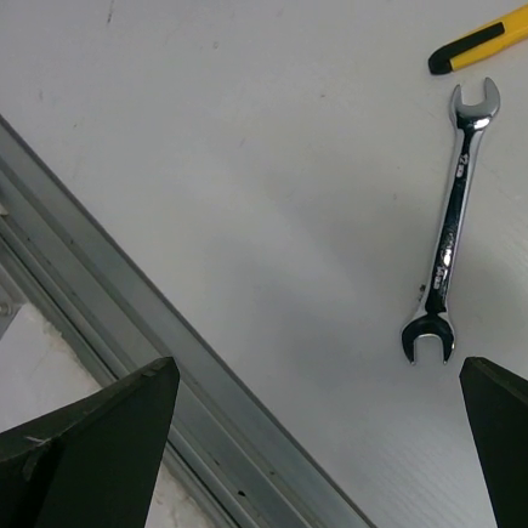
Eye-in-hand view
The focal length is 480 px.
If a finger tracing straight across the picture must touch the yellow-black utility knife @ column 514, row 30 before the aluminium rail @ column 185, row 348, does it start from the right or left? right
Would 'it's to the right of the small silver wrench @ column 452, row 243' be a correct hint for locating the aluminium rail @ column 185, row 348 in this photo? no
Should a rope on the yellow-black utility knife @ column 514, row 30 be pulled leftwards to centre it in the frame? yes
